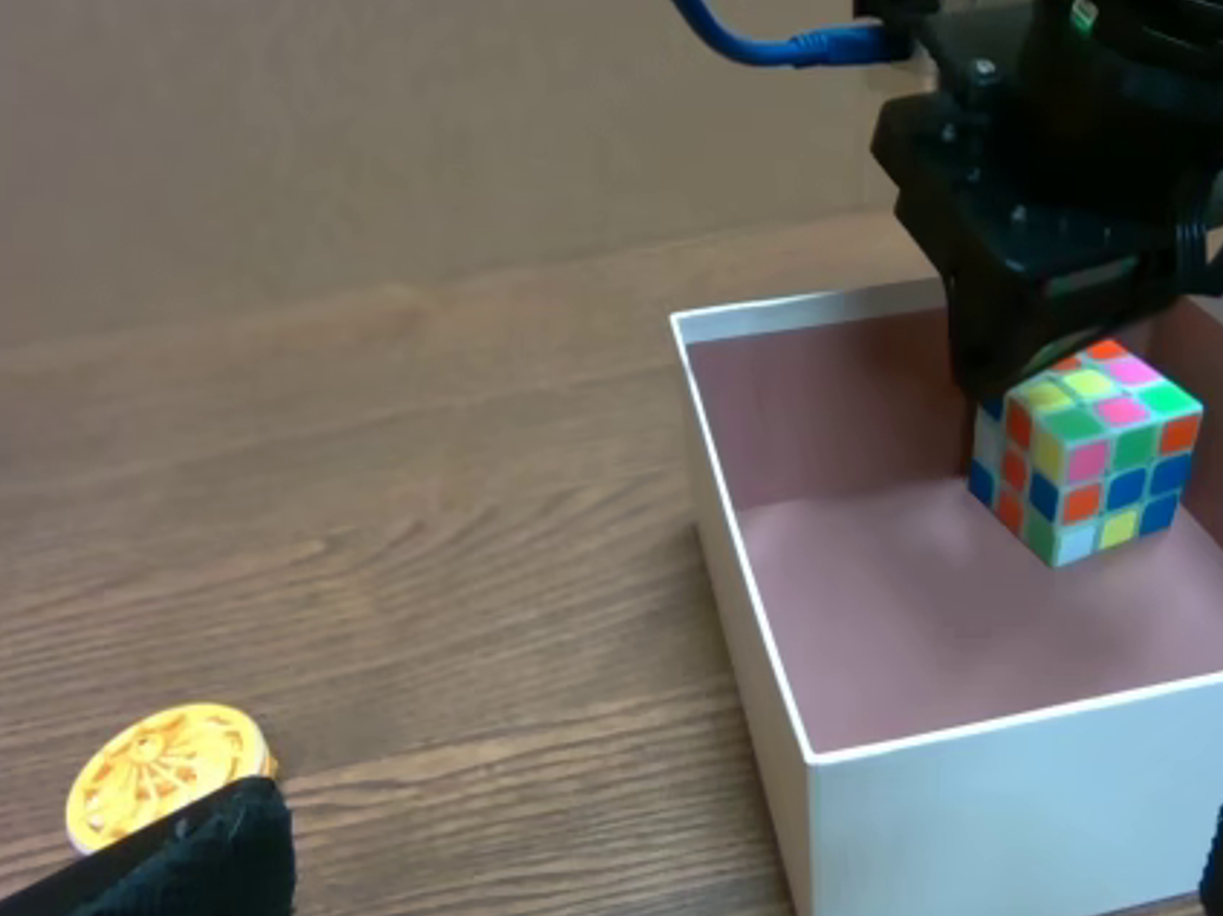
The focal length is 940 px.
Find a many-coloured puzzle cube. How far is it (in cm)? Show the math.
Location: (1088, 446)
Edge pixels: (991, 510), (1197, 399)
Apparent size = sqrt((1197 - 991)**2 + (510 - 399)**2) = 234 px
Actual size ~ 8.3 cm
Distance = focal length * actual size / apparent size = 940 * 8.3 / 234 = 33.3 cm
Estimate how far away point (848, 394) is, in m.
0.348
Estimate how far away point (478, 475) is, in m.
0.409
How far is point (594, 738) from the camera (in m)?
0.294
